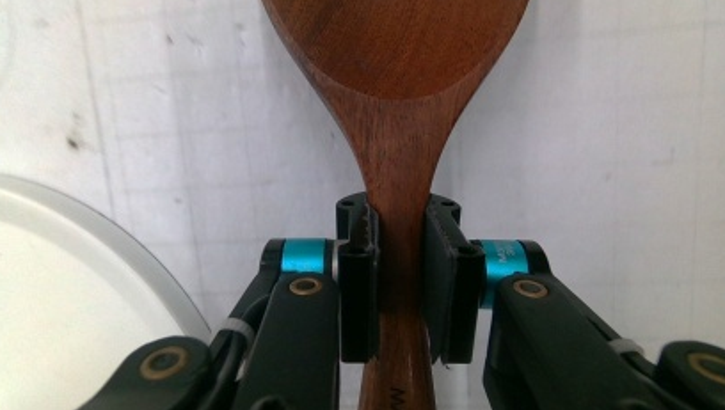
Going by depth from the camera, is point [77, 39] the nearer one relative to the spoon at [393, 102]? no
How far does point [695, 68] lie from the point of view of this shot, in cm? I'd say 11.8 cm.
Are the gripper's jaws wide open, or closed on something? Closed on something
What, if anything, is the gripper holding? The gripper is holding a wooden spoon by its handle.
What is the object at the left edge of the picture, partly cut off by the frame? It is a round, white object with a raised rim, like a plate or shallow dish.
